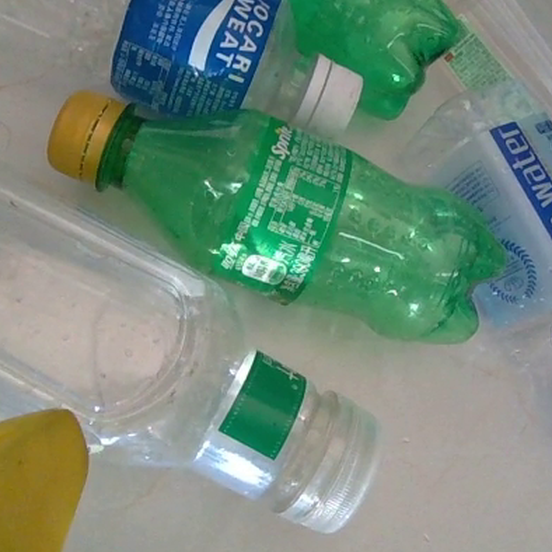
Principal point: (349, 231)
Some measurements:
In the camera's frame, with x right, y down, z forward, what is the (x, y, z) position of the green bottle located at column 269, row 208 in cm?
(-2.5, -0.7, 17.2)
in camera coordinates (x right, y down, z forward), what is the position of the green label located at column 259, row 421? use cm.
(-2.6, 5.4, 15.6)
